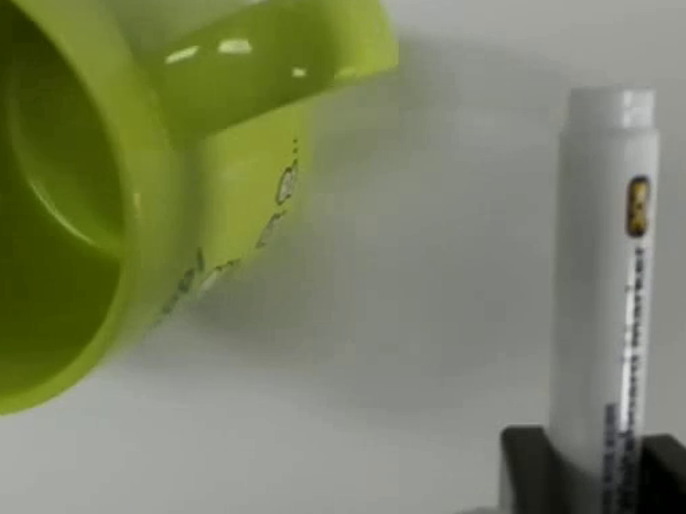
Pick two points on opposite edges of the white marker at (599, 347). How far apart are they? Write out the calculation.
Actual size ≈ 1.5 cm
Edges: (553, 346), (647, 350)
Apparent size = √((647 − 553)² + (350 − 346)²) = 94 px
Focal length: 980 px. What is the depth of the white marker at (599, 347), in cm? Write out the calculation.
Distance from the camera = focal length × actual size ÷ apparent size = 980 × 1.5 ÷ 94 = 15.6 cm
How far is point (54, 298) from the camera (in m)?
0.229
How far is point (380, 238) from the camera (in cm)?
25.5
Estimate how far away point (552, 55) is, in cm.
22.9
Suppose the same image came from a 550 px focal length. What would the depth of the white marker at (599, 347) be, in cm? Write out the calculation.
Distance from the camera = focal length × actual size ÷ apparent size = 550 × 1.5 ÷ 94 = 8.8 cm
